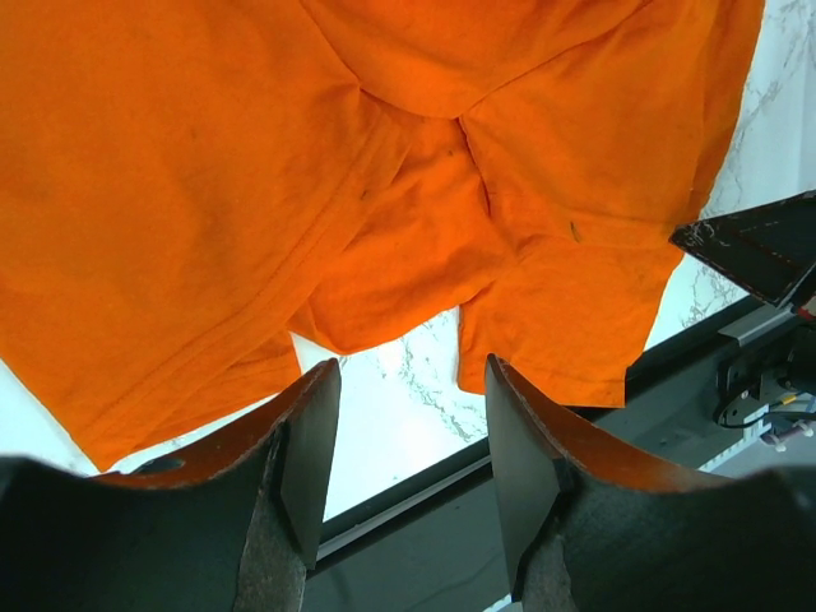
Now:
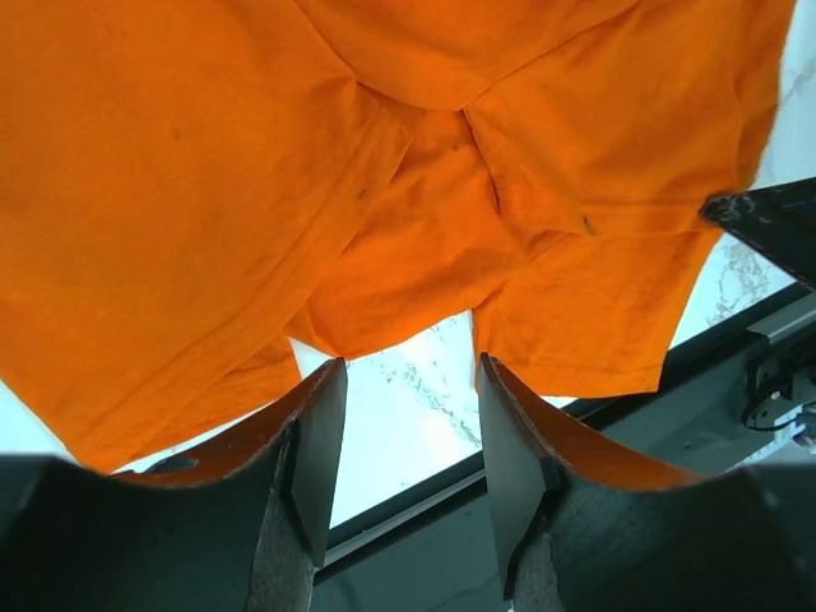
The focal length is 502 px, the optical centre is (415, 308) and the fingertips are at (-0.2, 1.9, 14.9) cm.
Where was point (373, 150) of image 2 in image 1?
[375, 154]
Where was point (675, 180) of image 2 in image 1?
[650, 193]
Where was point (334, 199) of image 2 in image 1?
[338, 199]
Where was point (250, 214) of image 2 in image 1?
[259, 211]
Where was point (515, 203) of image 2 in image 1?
[505, 207]
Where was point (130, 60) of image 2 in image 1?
[151, 61]
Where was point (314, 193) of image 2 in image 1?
[319, 192]
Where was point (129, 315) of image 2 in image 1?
[138, 307]
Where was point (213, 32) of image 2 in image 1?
[229, 37]
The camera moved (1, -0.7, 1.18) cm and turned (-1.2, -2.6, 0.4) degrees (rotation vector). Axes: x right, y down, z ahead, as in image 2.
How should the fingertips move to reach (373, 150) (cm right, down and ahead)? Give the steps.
Same point in image 1: (375, 154)
Lens distortion: small
Without the rotation = (375, 154) rotated by (1.2, 2.6, -0.4) degrees = (397, 143)
Shift in x = 397 − 373 = 24 px
Pixels from centre = 397 − 415 = -18 px
Depth = (focal length × move right − pixels from centre × move ahead) / shift = (502 × 1 − (-18) × 1.18) / 24 = (502 − (-21.24)) / 24 = 523.24 / 24 = 21.8 cm
Right of the camera = (x − centre x) × depth / focal length = (373 − 415) × 21.8 / 502 = -1.8 cm
Down from the camera = (y − centre y) × depth / focal length = (150 − 308) × 21.8 / 502 = -6.9 cm
From the fingertips = (right, down, depth) − fingertips = (-1.8, -6.9, 21.8) − (-0.2, 1.9, 14.9) = (-1.6, -8.8, 6.9) cm
Between the fingers? no
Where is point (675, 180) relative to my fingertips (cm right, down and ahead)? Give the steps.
Same point in image 1: (650, 193)
Lens distortion: small
Without the rotation = (650, 193) rotated by (1.2, 2.6, -0.4) degrees = (679, 177)
Shift in x = 679 − 675 = 4 px, too small to triangulate
Depth ≈ 29.8 cm
Right of the camera ≈ 15.6 cm
Down from the camera ≈ -7.7 cm
From the fingertips = (right, down, depth) − fingertips = (15.6, -7.7, 29.8) − (-0.2, 1.9, 14.9) = (15.8, -9.6, 14.9) cm
Between the fingers? no
